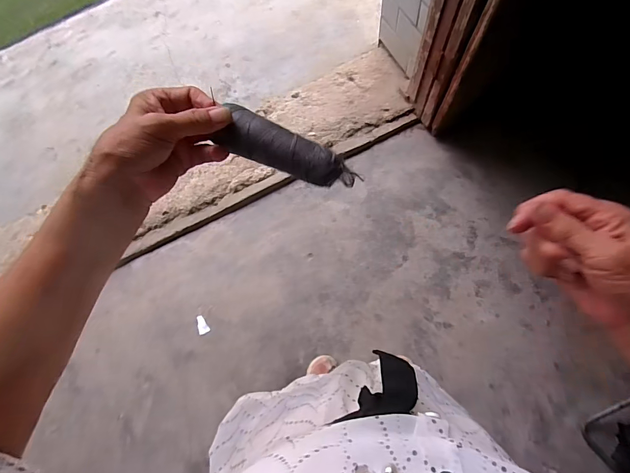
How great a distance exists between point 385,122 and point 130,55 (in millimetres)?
1155

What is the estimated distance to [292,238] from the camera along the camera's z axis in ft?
4.347

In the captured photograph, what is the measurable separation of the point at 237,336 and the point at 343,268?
441mm

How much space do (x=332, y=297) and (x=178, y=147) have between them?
97.1 cm

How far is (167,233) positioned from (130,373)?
0.480 meters

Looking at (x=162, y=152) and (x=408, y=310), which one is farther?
(x=408, y=310)

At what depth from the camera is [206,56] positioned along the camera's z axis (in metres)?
1.478

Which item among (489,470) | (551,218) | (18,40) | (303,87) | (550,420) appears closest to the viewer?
(489,470)

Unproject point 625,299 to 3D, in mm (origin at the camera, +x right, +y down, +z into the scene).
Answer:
(211, 43, 243)

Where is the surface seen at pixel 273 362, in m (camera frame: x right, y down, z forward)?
(-0.135, 0.413, 1.176)

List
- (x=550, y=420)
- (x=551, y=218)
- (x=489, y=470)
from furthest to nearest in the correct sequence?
(x=550, y=420)
(x=551, y=218)
(x=489, y=470)

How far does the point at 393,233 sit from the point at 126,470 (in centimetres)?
117.1

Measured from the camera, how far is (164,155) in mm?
279

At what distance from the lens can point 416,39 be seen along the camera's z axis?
4.013ft

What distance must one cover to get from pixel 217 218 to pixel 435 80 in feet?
2.872

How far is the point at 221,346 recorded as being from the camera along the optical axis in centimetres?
119.8

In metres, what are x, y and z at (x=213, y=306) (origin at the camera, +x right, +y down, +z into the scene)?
(-0.350, 0.243, 1.238)

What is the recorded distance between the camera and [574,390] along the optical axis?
1093mm

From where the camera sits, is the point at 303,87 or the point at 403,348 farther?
the point at 303,87

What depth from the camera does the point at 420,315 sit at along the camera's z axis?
1208mm

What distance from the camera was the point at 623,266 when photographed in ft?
0.780

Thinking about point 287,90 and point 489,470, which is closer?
point 489,470

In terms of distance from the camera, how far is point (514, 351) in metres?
1.155
